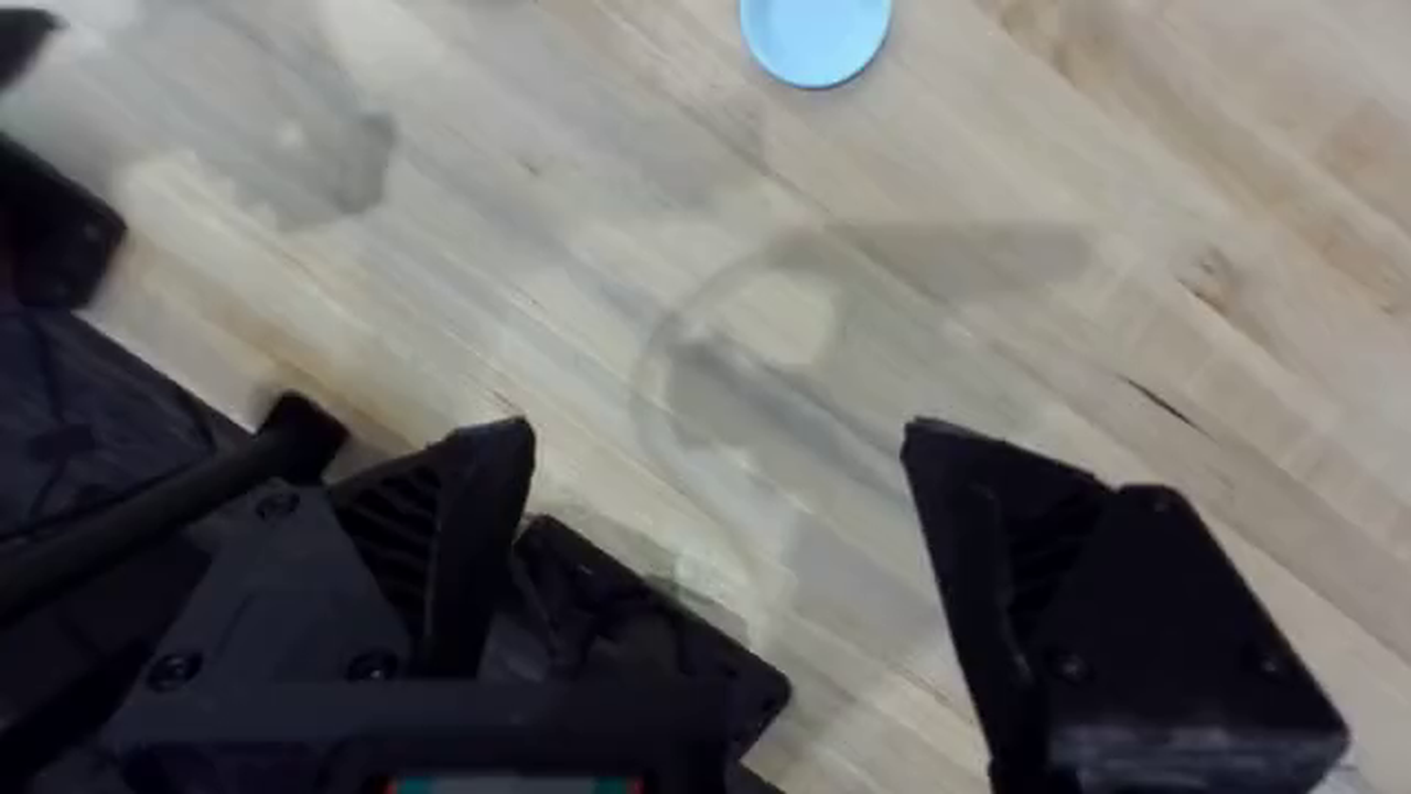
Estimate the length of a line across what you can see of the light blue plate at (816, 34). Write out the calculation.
Physical span ~ 7.1 cm
Edges: (746, 45), (880, 45)
Apparent span = 880 - 746 = 134 px
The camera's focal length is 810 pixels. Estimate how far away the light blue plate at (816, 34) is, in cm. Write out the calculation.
Depth = focal length * physical span / apparent span = 810 * 7.1 / 134 = 42.9 cm
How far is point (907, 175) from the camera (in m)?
0.450
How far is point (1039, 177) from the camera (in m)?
0.447
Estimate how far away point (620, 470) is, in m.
0.505
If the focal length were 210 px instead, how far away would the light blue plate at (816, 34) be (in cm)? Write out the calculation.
Depth = focal length * physical span / apparent span = 210 * 7.1 / 134 = 11.1 cm
